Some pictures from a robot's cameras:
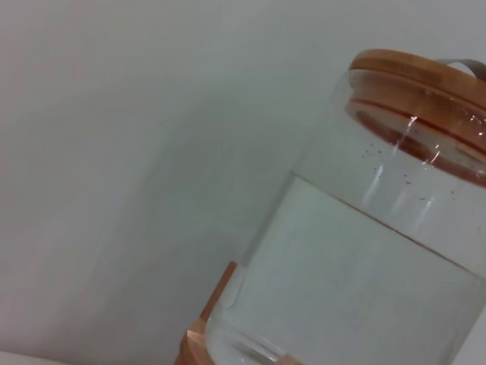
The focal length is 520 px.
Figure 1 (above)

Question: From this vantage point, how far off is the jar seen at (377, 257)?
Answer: roughly 287 millimetres

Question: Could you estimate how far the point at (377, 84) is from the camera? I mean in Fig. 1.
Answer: roughly 302 millimetres

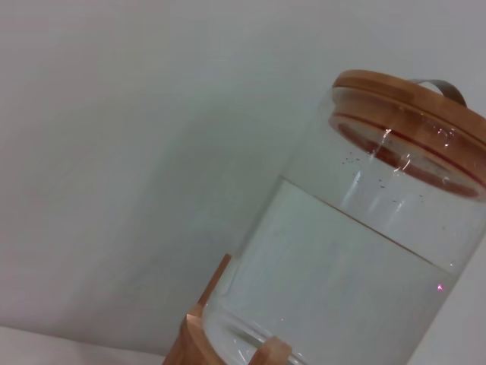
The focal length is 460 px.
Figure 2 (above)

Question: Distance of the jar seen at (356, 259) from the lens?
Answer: roughly 288 millimetres

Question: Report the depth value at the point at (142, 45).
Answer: roughly 379 millimetres

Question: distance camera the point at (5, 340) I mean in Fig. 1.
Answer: roughly 403 millimetres

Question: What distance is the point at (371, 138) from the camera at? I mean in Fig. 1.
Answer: roughly 300 millimetres

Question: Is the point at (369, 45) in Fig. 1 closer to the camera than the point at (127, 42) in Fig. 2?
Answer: no

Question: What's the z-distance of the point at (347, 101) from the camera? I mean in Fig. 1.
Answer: roughly 328 millimetres

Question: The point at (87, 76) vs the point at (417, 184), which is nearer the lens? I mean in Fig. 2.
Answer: the point at (417, 184)

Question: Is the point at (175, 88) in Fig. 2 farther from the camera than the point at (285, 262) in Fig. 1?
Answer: yes

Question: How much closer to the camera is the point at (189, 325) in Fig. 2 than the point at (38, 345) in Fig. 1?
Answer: 91 millimetres

